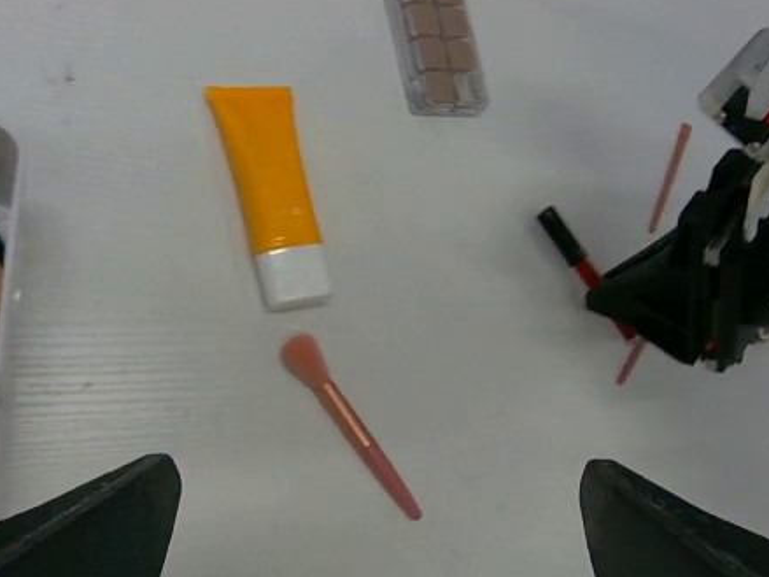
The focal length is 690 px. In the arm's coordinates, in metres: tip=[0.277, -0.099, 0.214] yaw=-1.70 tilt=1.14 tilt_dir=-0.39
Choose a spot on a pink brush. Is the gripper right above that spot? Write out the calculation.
Pink brush: pixel (303, 362)
Where the gripper would land: (180, 496)
Error right in the image ≈ 0.054 m
Error up in the image ≈ 0.067 m
Image right, in the arm's axes = (cos(yaw), sin(yaw)) = (cos(-1.70), sin(-1.70)) = (-0.129, -0.992)
Image up, in the arm's axes = (-sin(yaw), cos(yaw)) = (0.992, -0.129)
Move = error right · image right + error up · image up = 0.054 · (-0.129, -0.992) + 0.067 · (0.992, -0.129) = (0.059, -0.062) m
Goal = tip + move = (0.277, -0.099) + (0.059, -0.062) = (0.336, -0.161) m
Length of the move = √(0.059² + (-0.062)²) = 0.086 m
Lined up (within 0.02 m)? 0.086 ≥ 0.02, so no
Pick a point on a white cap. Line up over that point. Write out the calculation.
White cap: pixel (293, 274)
Where the gripper would land: (180, 496)
Error right in the image ≈ 0.042 m
Error up in the image ≈ 0.108 m
Image right, in the arm's axes = (cos(yaw), sin(yaw)) = (cos(-1.70), sin(-1.70)) = (-0.129, -0.992)
Image up, in the arm's axes = (-sin(yaw), cos(yaw)) = (0.992, -0.129)
Move = error right · image right + error up · image up = 0.042 · (-0.129, -0.992) + 0.108 · (0.992, -0.129) = (0.102, -0.056) m
Goal = tip + move = (0.277, -0.099) + (0.102, -0.056) = (0.379, -0.155) m
Length of the move = √(0.102² + (-0.056)²) = 0.116 m
Lined up already (within 0.02 m)? 0.116 ≥ 0.02, so no
